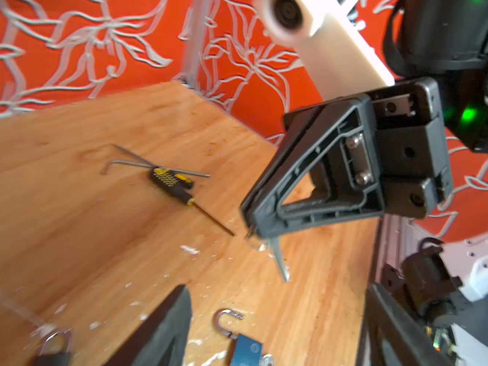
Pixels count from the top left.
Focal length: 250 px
Suppose a person claims the dark padlock at (50, 363) is closer to the lens than the screwdriver at (163, 177). Is that person right or wrong?
A: right B: wrong
A
Sliding the screwdriver at (163, 177) away from the dark padlock at (50, 363)? Push it right or left, as the camera sees it?
A: left B: right
B
With pixel rows counted downward from the top edge, which has the smaller row number, the screwdriver at (163, 177) or the blue padlock at (249, 348)?
A: the screwdriver B: the blue padlock
A
If the true camera distance of the screwdriver at (163, 177) were mistakenly recorded as the distance of the dark padlock at (50, 363), would the recorded value for the dark padlock at (50, 363) be too high or too low?
A: too low B: too high
B
If the photo were rotated 180 degrees, would the blue padlock at (249, 348) be to the right or left of the screwdriver at (163, 177)?
A: right B: left
B
Viewed upside down, would the blue padlock at (249, 348) look lower in the photo than the screwdriver at (163, 177)?
A: no B: yes
A
